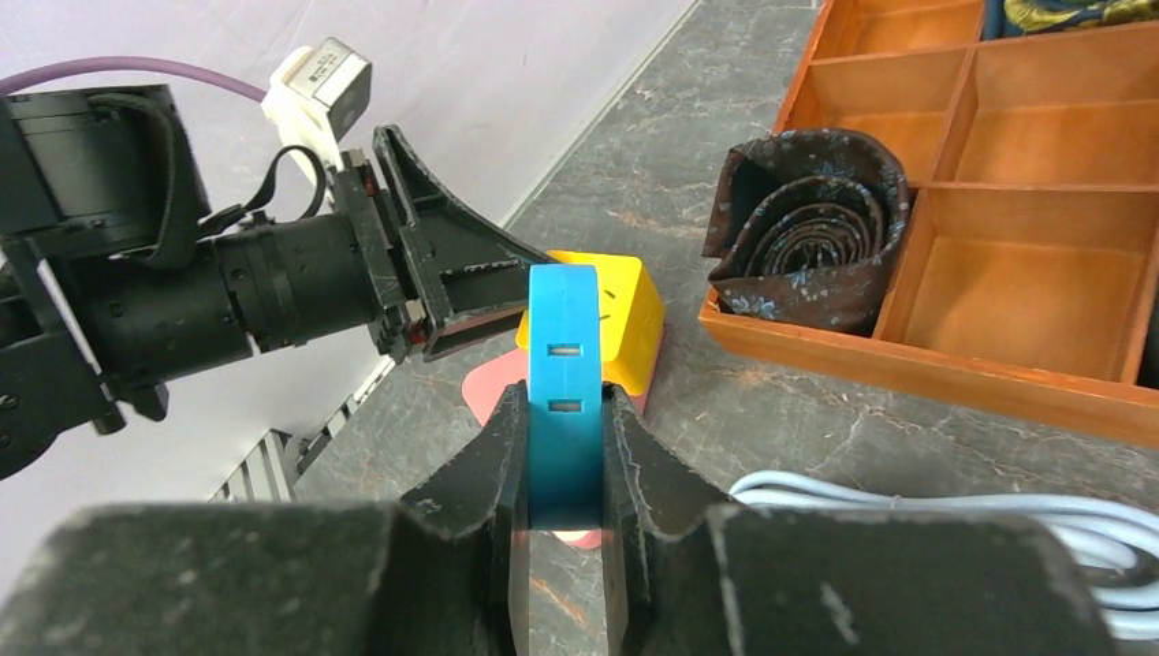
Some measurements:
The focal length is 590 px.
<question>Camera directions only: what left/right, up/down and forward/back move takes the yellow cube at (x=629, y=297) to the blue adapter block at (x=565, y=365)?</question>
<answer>left by 2.9 cm / down by 2.4 cm / back by 17.0 cm</answer>
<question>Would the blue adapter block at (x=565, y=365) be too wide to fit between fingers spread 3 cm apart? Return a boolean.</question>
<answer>false</answer>
